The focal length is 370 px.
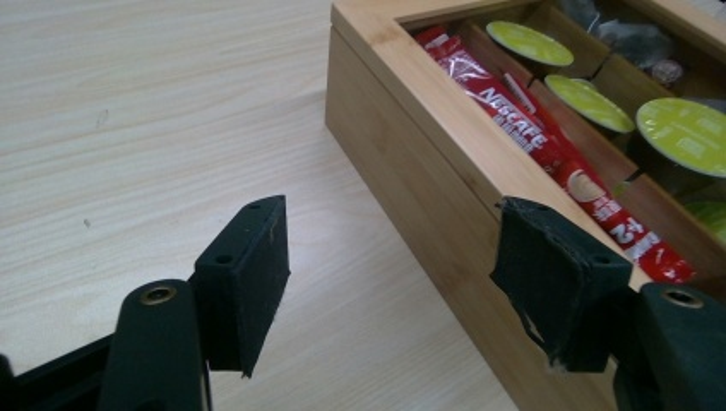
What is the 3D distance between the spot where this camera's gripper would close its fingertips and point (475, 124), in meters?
0.07

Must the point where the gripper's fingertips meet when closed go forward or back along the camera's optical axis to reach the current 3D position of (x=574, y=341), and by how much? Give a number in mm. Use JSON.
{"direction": "back", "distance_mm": 41}

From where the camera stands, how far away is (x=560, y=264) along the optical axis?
75mm

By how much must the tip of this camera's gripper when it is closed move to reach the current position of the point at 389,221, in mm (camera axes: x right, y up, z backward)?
(6, -2, -110)

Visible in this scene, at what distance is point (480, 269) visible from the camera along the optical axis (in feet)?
0.53

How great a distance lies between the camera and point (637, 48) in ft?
0.77

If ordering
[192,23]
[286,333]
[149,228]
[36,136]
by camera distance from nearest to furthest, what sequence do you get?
1. [286,333]
2. [149,228]
3. [36,136]
4. [192,23]

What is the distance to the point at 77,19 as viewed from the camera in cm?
29.5

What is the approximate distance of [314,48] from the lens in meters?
0.31

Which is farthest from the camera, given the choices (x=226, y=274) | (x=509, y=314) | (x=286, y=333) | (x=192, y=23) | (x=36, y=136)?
(x=192, y=23)

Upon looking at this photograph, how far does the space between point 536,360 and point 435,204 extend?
0.253ft

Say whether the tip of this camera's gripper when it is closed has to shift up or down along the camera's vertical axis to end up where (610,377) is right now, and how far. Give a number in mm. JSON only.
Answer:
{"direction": "down", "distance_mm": 39}

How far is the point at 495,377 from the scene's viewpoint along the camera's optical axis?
181mm

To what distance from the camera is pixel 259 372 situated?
17.0 cm

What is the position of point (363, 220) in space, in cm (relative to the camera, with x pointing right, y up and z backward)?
(0.0, -0.9, -22.2)

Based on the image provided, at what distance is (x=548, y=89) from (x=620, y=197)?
6.4cm

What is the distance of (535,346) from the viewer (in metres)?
0.15

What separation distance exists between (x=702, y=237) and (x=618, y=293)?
0.12 m

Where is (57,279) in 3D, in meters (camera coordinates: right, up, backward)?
(-0.150, -0.037, -0.181)

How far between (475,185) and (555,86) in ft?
0.31

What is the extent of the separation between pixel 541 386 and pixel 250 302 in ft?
0.44

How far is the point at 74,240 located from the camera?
19.3 centimetres

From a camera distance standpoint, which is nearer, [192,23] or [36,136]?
[36,136]

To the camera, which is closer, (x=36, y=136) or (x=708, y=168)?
(x=708, y=168)

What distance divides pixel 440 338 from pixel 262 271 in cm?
13.4

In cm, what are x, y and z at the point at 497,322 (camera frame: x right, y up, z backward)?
(6.0, -5.2, -16.5)

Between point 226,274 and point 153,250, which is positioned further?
point 153,250
